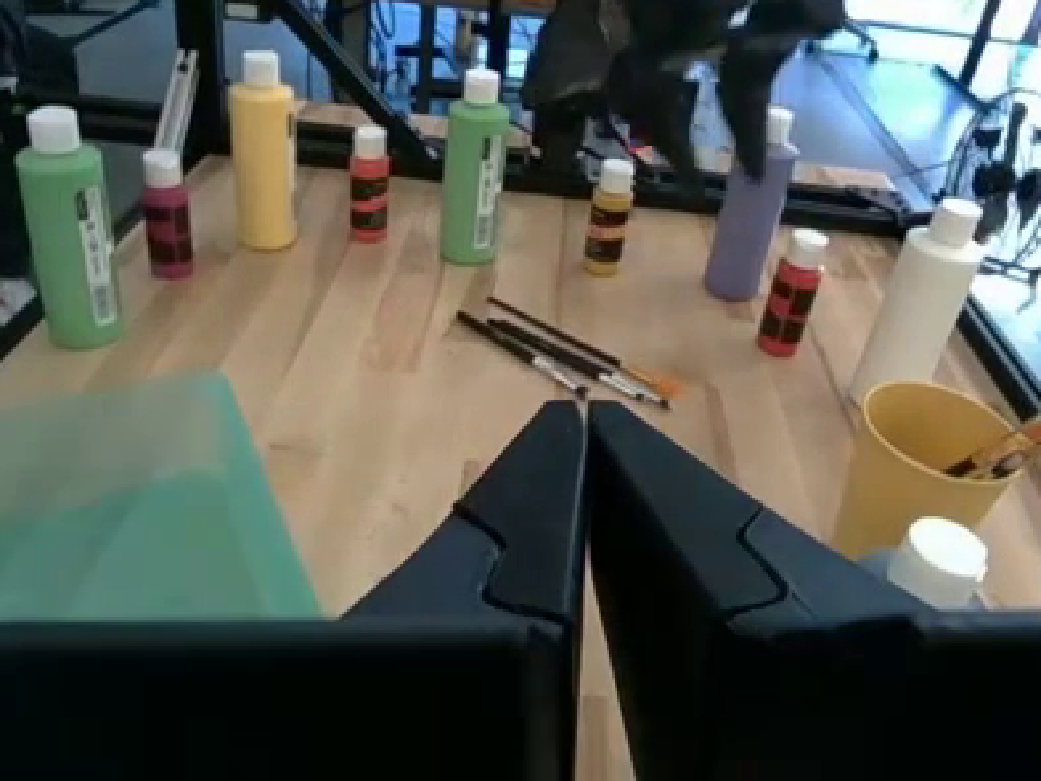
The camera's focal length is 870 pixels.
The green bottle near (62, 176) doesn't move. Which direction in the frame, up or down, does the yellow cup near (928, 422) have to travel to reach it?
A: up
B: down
A
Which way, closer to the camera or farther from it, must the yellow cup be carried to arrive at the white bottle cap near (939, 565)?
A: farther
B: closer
B
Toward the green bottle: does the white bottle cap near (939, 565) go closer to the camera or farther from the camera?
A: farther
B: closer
A
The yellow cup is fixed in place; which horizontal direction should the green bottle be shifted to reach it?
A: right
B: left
A
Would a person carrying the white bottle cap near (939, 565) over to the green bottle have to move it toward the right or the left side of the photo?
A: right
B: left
B
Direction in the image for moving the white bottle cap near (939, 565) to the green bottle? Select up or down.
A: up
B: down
A
